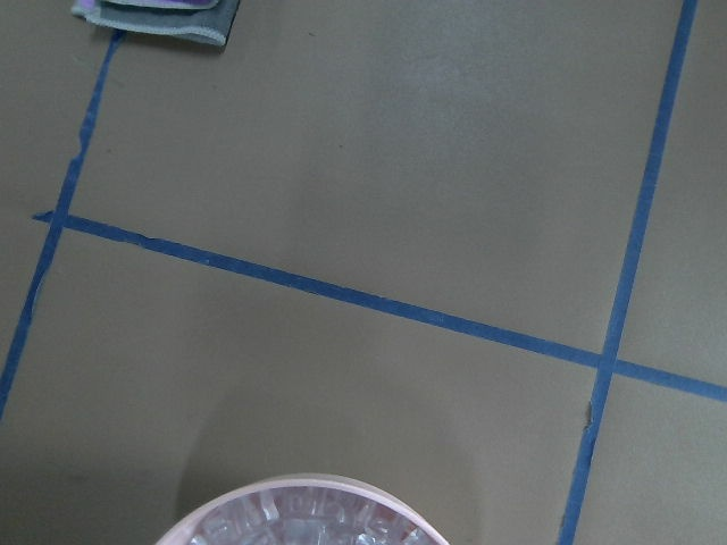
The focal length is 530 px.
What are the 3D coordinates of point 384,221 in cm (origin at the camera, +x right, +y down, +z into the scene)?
(1.4, -3.5, 37.6)

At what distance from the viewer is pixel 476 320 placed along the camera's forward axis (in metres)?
0.368

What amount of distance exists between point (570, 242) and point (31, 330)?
0.390 metres

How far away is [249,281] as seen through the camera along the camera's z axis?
0.375m

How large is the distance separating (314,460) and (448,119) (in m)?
0.260

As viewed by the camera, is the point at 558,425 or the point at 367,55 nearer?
the point at 558,425

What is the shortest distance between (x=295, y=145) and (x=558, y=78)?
197mm

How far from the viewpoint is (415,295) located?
0.371 meters

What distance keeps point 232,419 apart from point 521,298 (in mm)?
220

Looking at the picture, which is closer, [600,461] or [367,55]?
[600,461]

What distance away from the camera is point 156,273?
37.7cm

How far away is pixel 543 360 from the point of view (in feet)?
1.198

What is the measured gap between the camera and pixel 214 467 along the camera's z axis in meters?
0.364

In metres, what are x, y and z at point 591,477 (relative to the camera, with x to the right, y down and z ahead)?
(0.154, 0.141, 0.358)

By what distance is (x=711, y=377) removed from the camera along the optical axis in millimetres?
362

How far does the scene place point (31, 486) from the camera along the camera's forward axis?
36.6 cm

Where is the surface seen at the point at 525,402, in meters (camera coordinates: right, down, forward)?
(0.111, 0.091, 0.363)

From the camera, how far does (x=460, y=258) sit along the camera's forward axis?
372 mm

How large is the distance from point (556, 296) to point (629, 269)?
0.182ft

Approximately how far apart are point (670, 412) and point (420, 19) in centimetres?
33.1
